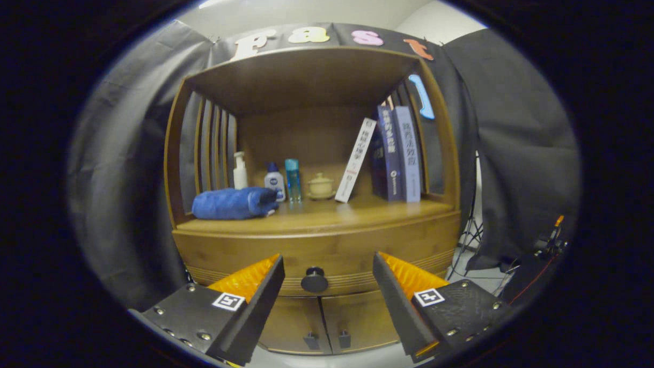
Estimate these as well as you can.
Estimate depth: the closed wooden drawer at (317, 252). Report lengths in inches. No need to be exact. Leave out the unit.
9

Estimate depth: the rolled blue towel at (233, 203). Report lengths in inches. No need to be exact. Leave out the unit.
11

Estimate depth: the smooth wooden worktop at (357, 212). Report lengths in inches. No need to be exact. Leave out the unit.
12

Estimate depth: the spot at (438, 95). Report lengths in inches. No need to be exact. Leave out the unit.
10

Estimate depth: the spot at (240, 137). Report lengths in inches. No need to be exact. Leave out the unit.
22

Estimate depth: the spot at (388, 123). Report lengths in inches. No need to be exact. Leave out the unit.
15

